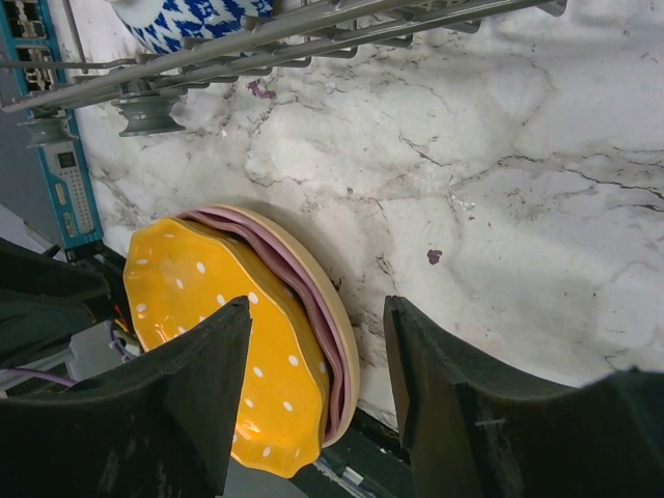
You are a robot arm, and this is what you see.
By my estimate, the blue patterned bowl at column 160, row 23 is twenty centimetres from the camera.
To center on the blue patterned bowl at column 160, row 23, the arm must translate left.
